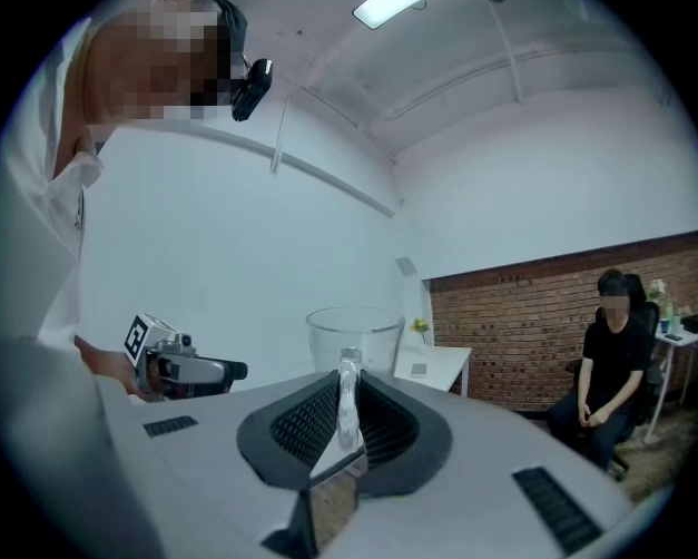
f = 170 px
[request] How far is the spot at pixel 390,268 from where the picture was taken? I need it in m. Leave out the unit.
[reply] 1.49
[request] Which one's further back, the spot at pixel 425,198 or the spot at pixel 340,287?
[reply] spot at pixel 425,198
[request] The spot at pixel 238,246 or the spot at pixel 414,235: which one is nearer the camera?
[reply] spot at pixel 238,246
